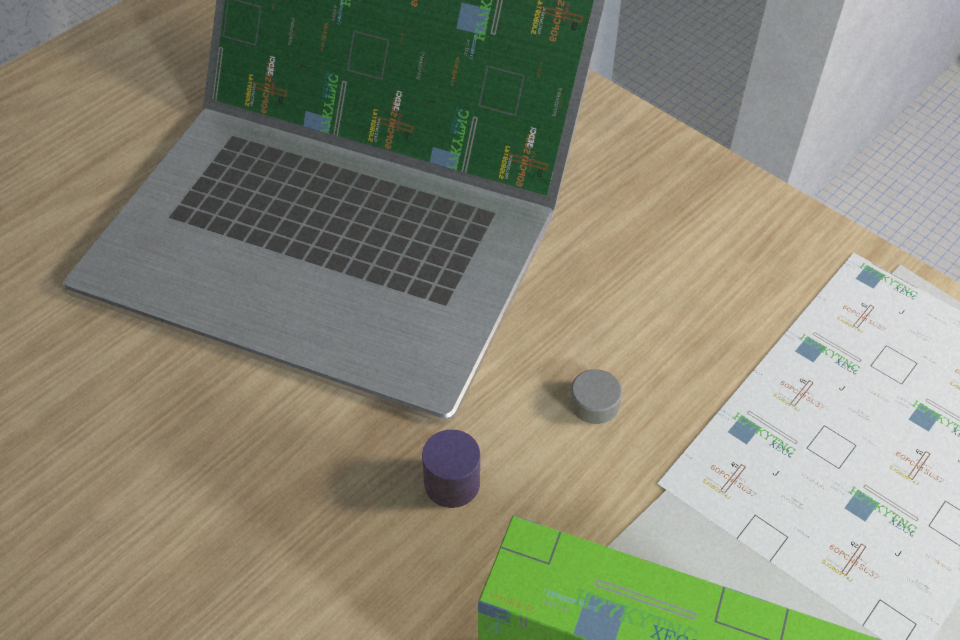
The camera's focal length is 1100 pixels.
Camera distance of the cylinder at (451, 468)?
~77.6 cm
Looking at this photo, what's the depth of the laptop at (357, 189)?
~98.3 cm
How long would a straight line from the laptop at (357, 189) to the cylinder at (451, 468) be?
~31.6 cm
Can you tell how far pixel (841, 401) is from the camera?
~86.0 cm
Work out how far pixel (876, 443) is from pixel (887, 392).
~5.0 cm
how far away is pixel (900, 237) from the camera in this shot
~182.8 cm
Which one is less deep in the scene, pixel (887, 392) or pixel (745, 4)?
pixel (887, 392)
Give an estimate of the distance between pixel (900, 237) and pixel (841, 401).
~107.2 cm
